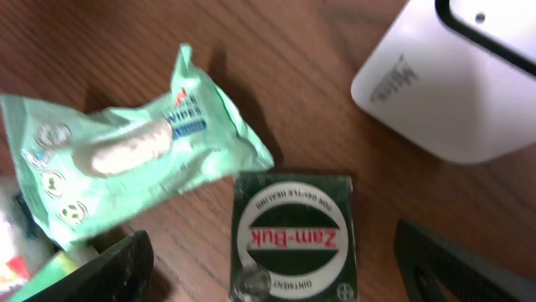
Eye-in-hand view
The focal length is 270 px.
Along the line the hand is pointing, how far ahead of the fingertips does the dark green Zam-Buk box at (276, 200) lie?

44mm along the approach axis.

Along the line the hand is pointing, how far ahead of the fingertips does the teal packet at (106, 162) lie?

38mm along the approach axis.

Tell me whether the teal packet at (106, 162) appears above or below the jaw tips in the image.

The teal packet at (106, 162) appears above the jaw tips in the image.

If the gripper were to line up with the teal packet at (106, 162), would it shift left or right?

Left.

